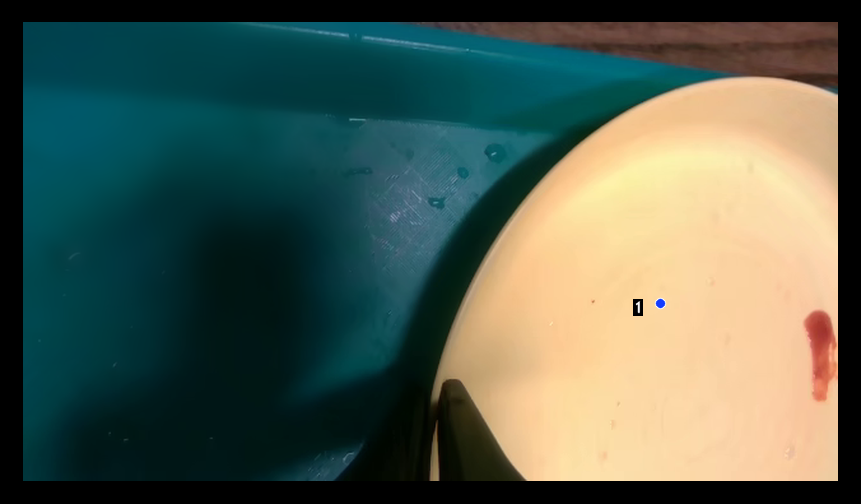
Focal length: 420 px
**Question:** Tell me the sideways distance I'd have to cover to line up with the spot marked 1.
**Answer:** right: 6.7 cm

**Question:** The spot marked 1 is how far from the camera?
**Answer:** 12.0 cm

